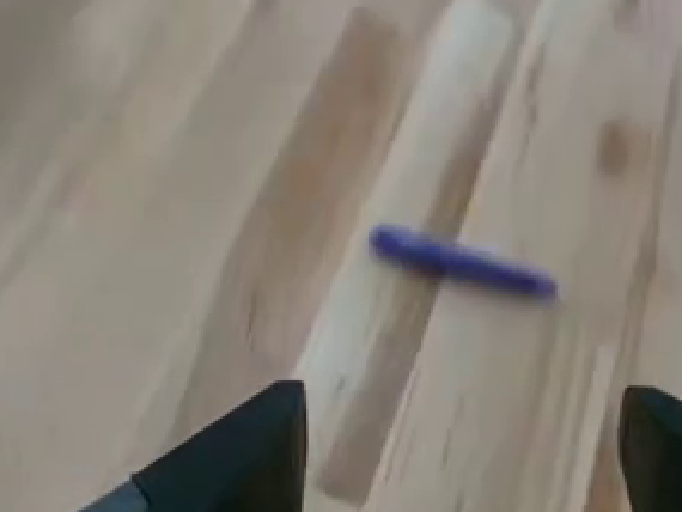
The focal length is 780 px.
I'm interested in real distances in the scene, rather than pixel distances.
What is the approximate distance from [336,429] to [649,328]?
0.162 meters

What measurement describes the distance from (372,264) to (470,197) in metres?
0.063

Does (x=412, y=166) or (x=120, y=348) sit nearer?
(x=120, y=348)

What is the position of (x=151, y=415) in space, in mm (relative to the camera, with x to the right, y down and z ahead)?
(-68, 58, 285)

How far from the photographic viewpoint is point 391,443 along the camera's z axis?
30.1 cm

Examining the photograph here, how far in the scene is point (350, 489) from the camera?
289 millimetres

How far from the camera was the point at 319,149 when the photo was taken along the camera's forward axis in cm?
35.4

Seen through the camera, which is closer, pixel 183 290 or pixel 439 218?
pixel 183 290

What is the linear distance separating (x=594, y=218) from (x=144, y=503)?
341mm

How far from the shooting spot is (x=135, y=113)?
0.339 m

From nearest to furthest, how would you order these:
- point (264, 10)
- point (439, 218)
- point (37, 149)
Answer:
point (37, 149), point (439, 218), point (264, 10)

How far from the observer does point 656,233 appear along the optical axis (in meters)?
0.381

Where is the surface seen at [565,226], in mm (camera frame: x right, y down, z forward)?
(110, -14, 370)

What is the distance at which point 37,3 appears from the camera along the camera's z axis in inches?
13.84

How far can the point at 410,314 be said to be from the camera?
1.077ft

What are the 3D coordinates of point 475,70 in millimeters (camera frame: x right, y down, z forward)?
(70, -95, 400)

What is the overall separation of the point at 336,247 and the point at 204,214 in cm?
5.6

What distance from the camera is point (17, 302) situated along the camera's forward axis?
29.2 centimetres

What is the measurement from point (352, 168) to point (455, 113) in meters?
0.066

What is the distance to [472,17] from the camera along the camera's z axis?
416mm

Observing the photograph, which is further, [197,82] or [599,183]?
[599,183]

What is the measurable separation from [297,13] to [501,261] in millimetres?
158

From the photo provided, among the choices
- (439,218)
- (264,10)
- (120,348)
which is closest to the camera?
(120,348)
